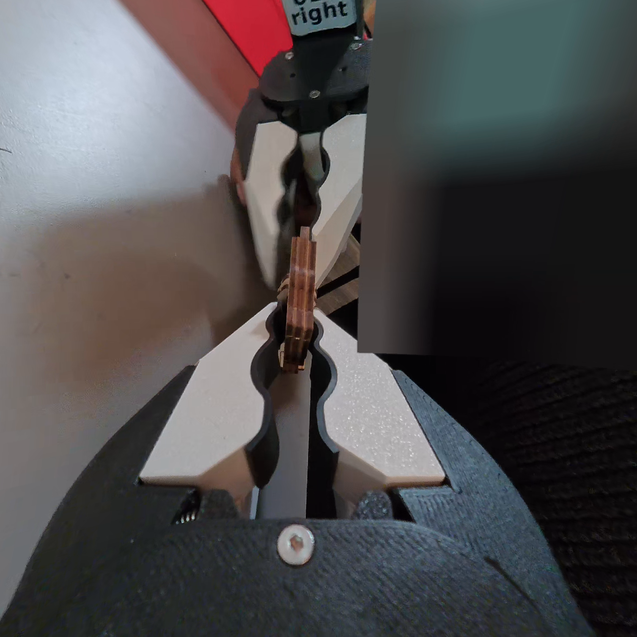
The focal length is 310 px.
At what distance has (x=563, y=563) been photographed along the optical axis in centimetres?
15.5

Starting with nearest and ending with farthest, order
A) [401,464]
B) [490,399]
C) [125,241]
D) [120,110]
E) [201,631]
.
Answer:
[201,631], [401,464], [125,241], [120,110], [490,399]

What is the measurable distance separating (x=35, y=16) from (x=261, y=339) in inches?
7.12

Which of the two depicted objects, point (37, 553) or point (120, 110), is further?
point (120, 110)

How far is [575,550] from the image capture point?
0.502 feet

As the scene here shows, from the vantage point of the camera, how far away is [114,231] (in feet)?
0.418

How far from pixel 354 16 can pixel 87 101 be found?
152 millimetres

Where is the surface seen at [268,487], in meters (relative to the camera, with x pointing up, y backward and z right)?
(-0.082, -0.141, -0.025)

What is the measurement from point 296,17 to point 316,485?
27.2 centimetres

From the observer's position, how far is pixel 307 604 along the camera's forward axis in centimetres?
4.1

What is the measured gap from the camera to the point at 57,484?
0.081 metres

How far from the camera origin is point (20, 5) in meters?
0.134

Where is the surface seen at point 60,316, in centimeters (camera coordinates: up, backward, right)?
(0.0, -9.9, -8.8)

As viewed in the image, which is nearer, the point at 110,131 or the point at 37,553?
the point at 37,553

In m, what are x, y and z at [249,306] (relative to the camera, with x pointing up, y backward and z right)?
(0.006, -0.181, -0.043)

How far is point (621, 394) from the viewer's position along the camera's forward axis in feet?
0.524

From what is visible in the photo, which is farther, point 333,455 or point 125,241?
point 125,241

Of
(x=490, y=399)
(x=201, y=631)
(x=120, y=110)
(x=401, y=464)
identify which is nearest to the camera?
(x=201, y=631)

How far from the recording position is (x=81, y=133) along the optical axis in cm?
13.3

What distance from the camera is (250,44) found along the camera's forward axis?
0.312 m

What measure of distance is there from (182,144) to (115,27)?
70 mm

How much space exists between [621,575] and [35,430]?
0.239 metres

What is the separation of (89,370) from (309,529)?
9.3 centimetres
